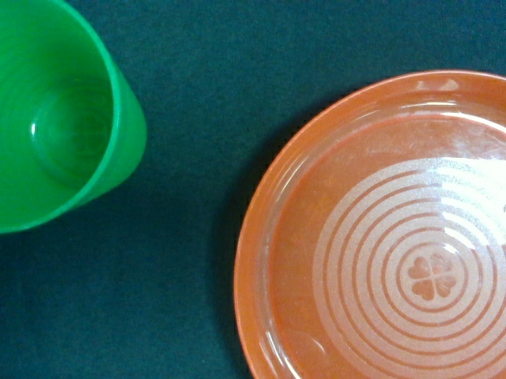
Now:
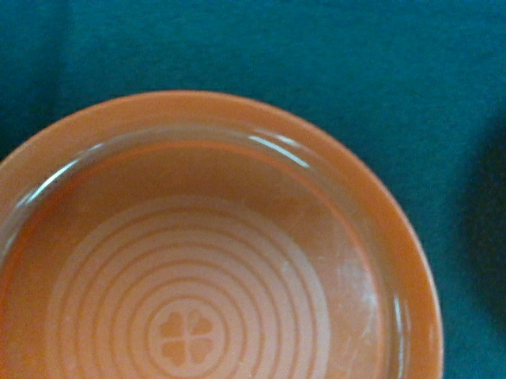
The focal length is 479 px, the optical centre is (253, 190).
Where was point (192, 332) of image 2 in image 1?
[436, 271]
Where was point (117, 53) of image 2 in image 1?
[334, 49]
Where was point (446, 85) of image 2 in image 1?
out of view
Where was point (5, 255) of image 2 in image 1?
[273, 230]
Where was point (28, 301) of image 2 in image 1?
[296, 265]
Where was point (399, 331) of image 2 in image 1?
out of view
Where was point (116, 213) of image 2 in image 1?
[356, 182]
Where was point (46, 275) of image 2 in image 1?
[307, 242]
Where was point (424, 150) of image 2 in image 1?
out of view
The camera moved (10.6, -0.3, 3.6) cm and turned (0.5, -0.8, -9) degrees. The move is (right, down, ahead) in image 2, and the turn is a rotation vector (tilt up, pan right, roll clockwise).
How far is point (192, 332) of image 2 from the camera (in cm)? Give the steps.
In image 1: (436, 271)
Lens distortion: small
Corrected for the turn = (436, 271) rotated by (-0.5, 0.8, 9) degrees = (429, 304)
Disparity in x = 429 - 192 = 237 px
Pixels from centre = 429 - 253 = 176 px
Depth = (focal length × move right - pixels from centre × move ahead) / disparity = (479 × 10.6 - 176 × 3.6) / 237 = (5077.4 - 633.6) / 237 = 4443.8 / 237 = 18.8 cm
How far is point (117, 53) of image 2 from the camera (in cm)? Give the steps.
In image 1: (334, 49)
Lens distortion: small
Corrected for the turn = (334, 49) rotated by (-0.5, 0.8, 9) degrees = (361, 68)
Disparity in x = 361 - 117 = 244 px
Pixels from centre = 361 - 253 = 108 px
Depth = (focal length × move right - pixels from centre × move ahead) / disparity = (479 × 10.6 - 108 × 3.6) / 244 = (5077.4 - 388.8) / 244 = 4688.6 / 244 = 19.2 cm
